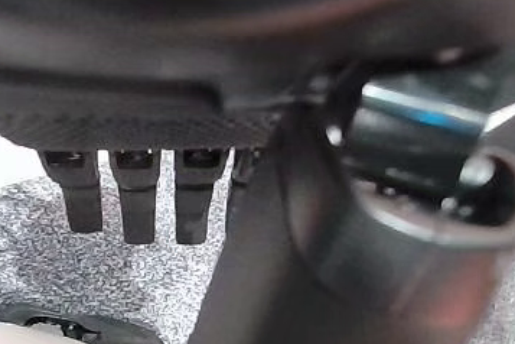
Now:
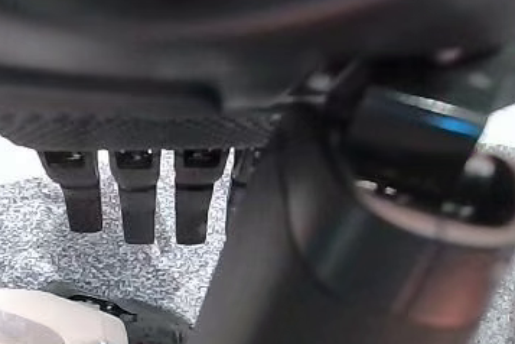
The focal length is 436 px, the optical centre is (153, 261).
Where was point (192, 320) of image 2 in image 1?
[161, 329]
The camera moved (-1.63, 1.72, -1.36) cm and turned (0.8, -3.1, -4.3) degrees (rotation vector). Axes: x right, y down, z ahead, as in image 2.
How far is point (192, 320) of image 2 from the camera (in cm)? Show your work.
Same point in image 1: (161, 329)
Lens distortion: small
Without the rotation = (161, 329) rotated by (-0.8, 3.1, 4.3) degrees = (179, 337)
Parallax in y = 337 − 320 = 17 px
Pixels from centre = 337 − 261 = 76 px
Depth = (focal length × move down − pixels from centre × move ahead) / parallax = (436 × 1.72 − 76 × (-1.36)) / 17 = (749.92 − (-103.36)) / 17 = 853.28 / 17 = 50.2 cm
